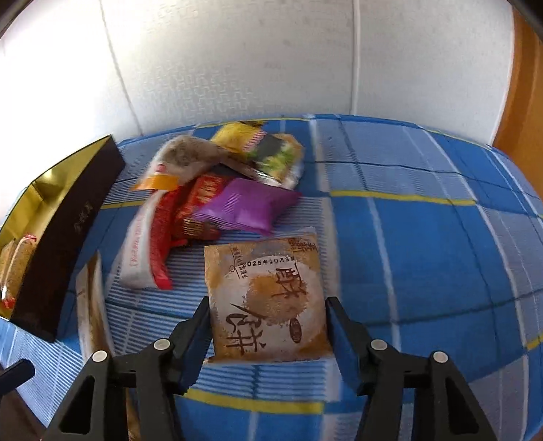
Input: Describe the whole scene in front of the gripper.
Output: A gripper with dark fingers reaches toward a clear-wrapped brown item on a table with a checked covering. Several small wrapped packs are piled behind it, and a dark-sided container sits at the left. A pale surface rises at the back.
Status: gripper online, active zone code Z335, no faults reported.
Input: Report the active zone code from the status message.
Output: The active zone code is Z335.
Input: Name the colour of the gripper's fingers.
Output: Dark grey or black.
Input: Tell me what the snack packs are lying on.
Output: The snack packs are lying on a checked cloth.
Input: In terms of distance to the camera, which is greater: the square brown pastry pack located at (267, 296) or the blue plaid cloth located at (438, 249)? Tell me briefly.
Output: The blue plaid cloth is further.
